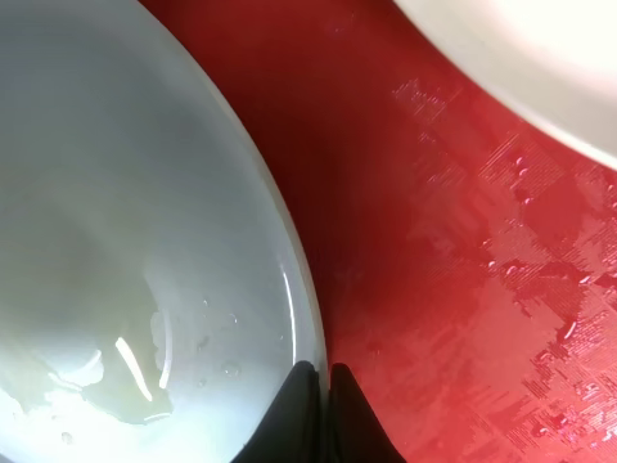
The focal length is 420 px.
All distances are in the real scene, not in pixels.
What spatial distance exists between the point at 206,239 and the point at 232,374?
0.04m

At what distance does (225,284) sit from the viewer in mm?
106

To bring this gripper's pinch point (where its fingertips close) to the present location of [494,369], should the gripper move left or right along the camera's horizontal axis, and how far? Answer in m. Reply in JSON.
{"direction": "right", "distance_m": 0.040}

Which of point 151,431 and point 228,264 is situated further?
point 151,431

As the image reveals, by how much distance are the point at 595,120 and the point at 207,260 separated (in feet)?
0.28

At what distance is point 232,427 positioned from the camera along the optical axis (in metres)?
0.12

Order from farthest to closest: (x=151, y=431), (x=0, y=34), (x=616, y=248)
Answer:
(x=151, y=431) > (x=0, y=34) > (x=616, y=248)

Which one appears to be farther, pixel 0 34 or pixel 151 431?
pixel 151 431

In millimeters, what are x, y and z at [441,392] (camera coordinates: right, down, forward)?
(32, 39, 99)

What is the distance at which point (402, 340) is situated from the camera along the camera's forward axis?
98mm

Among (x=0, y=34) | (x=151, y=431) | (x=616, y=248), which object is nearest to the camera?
(x=616, y=248)

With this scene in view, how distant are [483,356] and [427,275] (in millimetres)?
23

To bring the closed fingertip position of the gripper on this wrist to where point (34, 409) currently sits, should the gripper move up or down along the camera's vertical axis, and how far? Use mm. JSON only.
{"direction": "down", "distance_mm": 24}

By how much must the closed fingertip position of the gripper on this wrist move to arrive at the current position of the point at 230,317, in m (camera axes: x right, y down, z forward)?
(-0.022, -0.013, 0.013)

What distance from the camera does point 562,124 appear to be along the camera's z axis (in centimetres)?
6.4

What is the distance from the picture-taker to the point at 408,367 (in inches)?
3.94

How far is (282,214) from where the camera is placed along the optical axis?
9.7 centimetres

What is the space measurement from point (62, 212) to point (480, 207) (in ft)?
0.35

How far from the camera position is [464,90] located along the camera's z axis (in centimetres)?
8.0

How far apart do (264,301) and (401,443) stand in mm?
51

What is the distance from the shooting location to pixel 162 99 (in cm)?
9.6

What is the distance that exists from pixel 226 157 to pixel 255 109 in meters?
0.01

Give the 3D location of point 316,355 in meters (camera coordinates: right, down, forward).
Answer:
(0.002, 0.030, 0.102)

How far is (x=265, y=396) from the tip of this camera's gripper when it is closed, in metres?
0.02

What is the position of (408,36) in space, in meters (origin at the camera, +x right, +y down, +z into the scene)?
(0.020, -0.038, 0.081)

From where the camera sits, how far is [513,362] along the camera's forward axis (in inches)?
3.63

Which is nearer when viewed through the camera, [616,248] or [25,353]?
[616,248]
